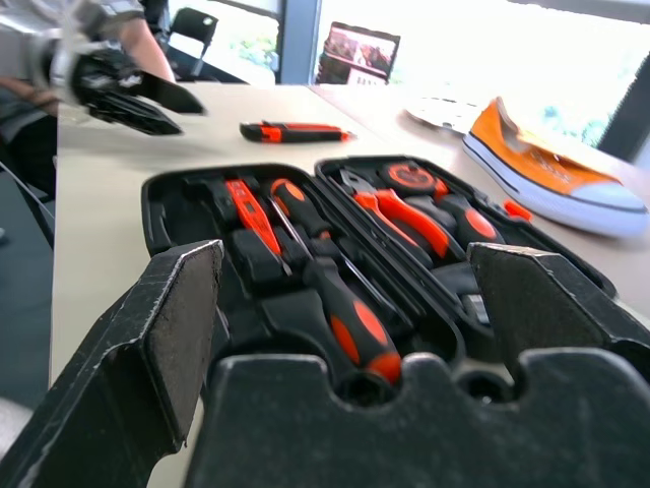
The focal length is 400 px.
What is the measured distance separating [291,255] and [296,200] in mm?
74

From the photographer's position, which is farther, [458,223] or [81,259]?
[458,223]

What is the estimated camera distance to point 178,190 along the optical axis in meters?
0.335

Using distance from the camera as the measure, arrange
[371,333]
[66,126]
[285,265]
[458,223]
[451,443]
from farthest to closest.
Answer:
[66,126] → [458,223] → [285,265] → [371,333] → [451,443]

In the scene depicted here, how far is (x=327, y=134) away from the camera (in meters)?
0.516

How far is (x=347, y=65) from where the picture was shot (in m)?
1.108

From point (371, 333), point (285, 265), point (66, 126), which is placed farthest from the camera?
point (66, 126)

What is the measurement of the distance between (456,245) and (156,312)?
0.270 metres

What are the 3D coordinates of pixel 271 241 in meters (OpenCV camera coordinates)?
(-0.032, 0.000, 0.279)

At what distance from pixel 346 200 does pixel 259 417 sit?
0.290m

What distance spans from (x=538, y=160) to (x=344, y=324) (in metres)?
0.376

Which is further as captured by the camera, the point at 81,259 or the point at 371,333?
the point at 81,259

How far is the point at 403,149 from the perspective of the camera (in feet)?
1.740

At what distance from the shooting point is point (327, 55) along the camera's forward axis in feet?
3.896

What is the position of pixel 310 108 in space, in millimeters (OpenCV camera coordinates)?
(-12, -207, 625)

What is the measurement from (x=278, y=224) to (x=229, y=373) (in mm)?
259

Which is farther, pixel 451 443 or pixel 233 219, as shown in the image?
pixel 233 219

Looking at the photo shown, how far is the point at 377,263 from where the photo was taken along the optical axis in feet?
0.892

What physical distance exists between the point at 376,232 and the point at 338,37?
1.015m

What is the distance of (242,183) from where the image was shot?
33.9 centimetres

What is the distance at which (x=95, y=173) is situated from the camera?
14.43 inches

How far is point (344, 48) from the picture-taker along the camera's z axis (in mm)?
1112

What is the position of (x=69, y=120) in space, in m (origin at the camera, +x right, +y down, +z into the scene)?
(-0.283, -0.138, 0.455)
